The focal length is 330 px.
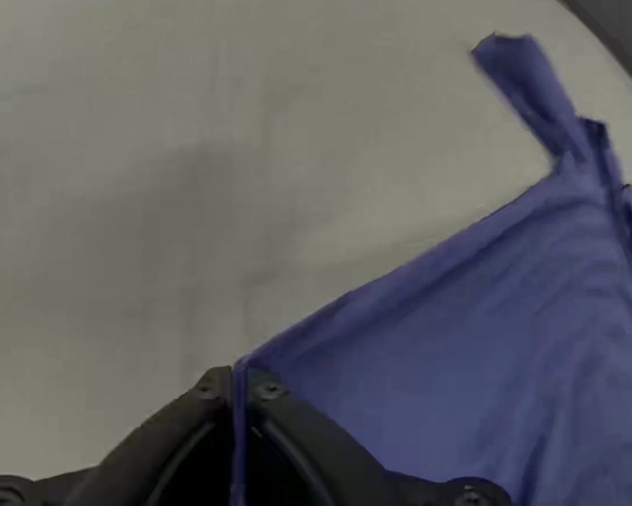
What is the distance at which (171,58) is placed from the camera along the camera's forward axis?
221 millimetres

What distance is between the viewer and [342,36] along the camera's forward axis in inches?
10.83

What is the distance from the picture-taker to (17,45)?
19.7cm

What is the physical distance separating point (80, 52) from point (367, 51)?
271 mm

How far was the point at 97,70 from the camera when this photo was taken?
0.663 ft

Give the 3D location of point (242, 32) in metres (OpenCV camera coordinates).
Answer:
(-0.057, -0.198, 0.248)

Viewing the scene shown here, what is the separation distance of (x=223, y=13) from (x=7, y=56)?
23.8cm

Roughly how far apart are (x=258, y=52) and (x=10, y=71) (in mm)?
247

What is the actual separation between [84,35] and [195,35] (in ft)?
0.391

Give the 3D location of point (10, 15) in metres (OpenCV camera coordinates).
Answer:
(-0.377, -0.312, 0.216)

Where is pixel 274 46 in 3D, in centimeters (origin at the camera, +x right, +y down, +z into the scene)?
(-2.8, -17.7, 24.7)

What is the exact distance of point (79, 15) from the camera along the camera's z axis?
22.8cm

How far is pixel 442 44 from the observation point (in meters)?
0.320

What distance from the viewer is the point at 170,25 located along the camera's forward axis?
0.238 metres

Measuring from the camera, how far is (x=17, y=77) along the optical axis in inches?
7.22

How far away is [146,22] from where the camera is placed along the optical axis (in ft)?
0.770
